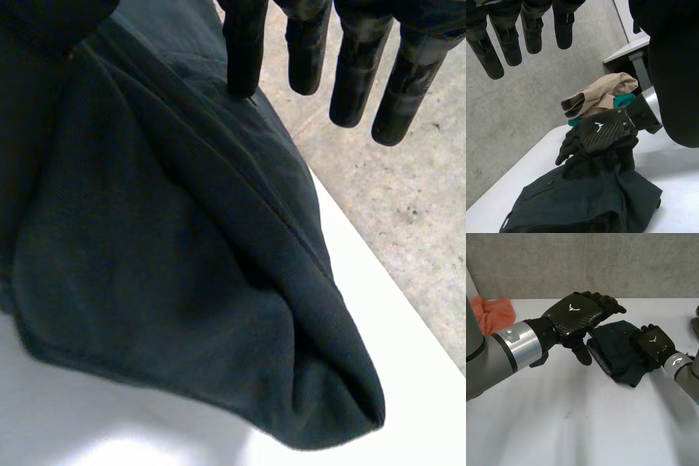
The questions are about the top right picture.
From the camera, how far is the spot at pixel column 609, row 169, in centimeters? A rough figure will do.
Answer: around 32 cm
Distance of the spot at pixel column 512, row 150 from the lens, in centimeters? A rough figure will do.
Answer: around 78 cm
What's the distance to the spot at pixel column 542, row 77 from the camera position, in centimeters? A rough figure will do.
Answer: around 103 cm
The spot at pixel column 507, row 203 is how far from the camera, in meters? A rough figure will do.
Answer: around 0.51 m
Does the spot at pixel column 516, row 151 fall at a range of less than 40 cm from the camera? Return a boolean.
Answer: false
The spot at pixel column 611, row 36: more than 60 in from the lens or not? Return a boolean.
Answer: true
